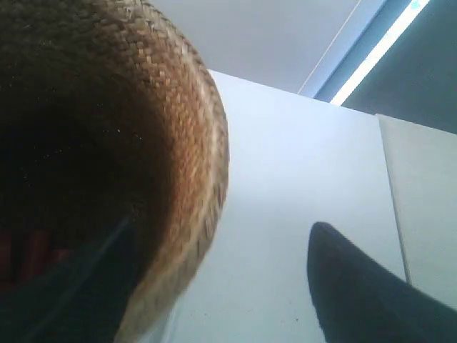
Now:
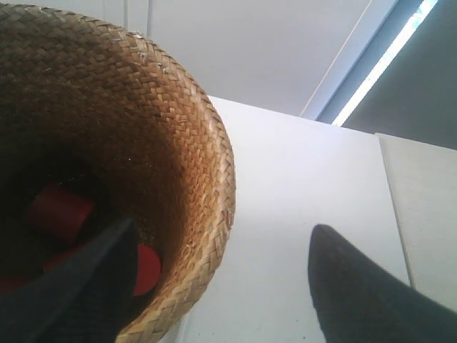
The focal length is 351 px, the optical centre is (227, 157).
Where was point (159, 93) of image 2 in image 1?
[148, 55]
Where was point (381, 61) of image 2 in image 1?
[384, 40]
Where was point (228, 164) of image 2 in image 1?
[221, 133]
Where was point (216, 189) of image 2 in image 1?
[207, 162]
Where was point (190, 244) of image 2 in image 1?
[179, 222]
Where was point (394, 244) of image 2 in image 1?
[391, 227]
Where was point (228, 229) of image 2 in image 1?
[220, 207]
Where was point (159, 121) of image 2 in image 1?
[148, 87]
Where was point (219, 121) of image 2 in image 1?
[212, 85]
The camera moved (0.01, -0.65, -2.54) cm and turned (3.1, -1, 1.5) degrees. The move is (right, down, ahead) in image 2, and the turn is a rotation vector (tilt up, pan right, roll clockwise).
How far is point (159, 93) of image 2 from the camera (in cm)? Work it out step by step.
Match in image 1: (148, 55)
Lens distortion: small
Without the rotation = (148, 55) rotated by (-3.1, 1, -1.5) degrees = (153, 78)
Shift in y = 78 - 93 = -15 px
Pixels from centre = 78 - 157 = -79 px
Depth = (focal length × move down - pixels from centre × move ahead) / shift = (351 × (-0.65) - (-79) × (-2.54)) / (-15) = (-228.15 - 200.66) / (-15) = -428.81 / (-15) = 28.6 cm
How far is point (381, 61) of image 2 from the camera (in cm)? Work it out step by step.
Match in image 1: (384, 40)
Lens distortion: small
Without the rotation = (384, 40) rotated by (-3.1, 1, -1.5) degrees = (386, 56)
Shift in x = 386 - 381 = 5 px, too small to triangulate
Depth by eye ≈ 100.6 cm
